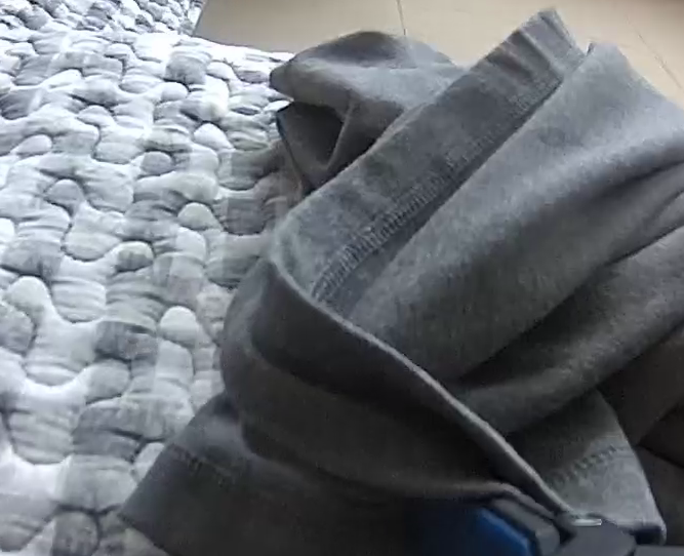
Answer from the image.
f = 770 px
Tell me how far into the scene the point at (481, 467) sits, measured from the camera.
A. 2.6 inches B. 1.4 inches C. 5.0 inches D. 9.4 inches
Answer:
C. 5.0 inches
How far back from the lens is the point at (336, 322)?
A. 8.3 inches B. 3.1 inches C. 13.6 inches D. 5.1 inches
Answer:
D. 5.1 inches
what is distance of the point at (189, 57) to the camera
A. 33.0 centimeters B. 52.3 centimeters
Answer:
A. 33.0 centimeters
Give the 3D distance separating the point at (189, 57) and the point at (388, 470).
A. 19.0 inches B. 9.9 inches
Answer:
B. 9.9 inches
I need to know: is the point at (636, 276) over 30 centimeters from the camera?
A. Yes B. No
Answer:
B. No
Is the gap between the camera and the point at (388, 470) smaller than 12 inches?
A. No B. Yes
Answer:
B. Yes
